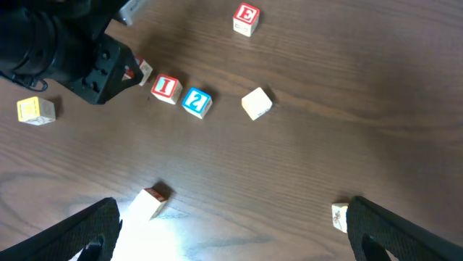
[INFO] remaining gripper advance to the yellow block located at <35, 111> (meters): 0.230
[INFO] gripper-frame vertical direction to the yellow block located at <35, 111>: down
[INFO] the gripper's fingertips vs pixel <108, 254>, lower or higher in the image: higher
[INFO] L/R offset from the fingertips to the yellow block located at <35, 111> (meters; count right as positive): -0.270
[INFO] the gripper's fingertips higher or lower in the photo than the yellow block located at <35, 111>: lower
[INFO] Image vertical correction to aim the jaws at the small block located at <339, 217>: down
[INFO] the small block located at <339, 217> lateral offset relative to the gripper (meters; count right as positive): 0.136
